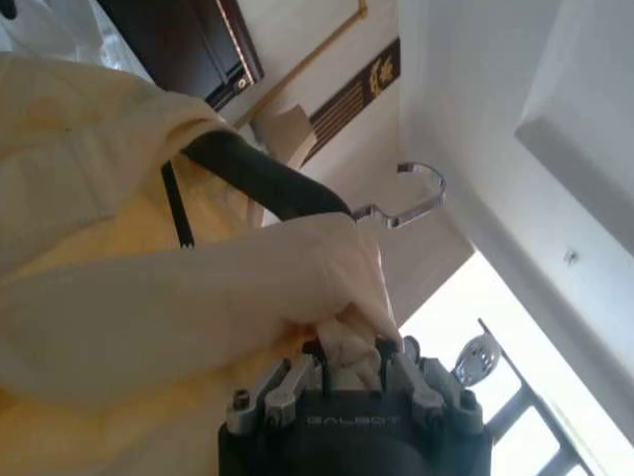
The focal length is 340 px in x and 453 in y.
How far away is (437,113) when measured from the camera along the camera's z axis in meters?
3.081

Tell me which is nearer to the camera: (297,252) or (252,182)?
(297,252)

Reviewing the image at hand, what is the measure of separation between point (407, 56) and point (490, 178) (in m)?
1.052

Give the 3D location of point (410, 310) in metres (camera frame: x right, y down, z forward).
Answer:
(0.898, 0.521, 3.198)

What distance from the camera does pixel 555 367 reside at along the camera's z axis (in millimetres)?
2958

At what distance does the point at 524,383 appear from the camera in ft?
12.335

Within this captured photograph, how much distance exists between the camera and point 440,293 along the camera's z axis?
329.1cm

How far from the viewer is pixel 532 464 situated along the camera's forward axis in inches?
139.09

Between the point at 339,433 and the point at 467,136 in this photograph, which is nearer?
the point at 339,433

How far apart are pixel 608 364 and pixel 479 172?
1.504 metres

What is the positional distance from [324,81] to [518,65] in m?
1.279

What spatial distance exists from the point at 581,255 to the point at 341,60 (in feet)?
6.596

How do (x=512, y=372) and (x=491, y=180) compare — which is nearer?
(x=491, y=180)

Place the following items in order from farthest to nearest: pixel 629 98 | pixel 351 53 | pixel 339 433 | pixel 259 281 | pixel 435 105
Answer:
pixel 435 105
pixel 351 53
pixel 629 98
pixel 259 281
pixel 339 433

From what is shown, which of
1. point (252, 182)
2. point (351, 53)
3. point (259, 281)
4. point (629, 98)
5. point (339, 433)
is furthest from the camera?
point (351, 53)

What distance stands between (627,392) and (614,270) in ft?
3.018

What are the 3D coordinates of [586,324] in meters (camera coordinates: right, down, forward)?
(2.147, 0.516, 2.609)

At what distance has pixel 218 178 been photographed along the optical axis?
0.297 m

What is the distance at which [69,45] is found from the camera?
0.807m

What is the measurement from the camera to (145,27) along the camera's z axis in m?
1.589

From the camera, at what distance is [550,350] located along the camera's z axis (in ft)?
9.417

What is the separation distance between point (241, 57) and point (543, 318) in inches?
111.12

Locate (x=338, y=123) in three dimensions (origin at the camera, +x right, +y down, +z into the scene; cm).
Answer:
(18.6, -71.2, 280.4)
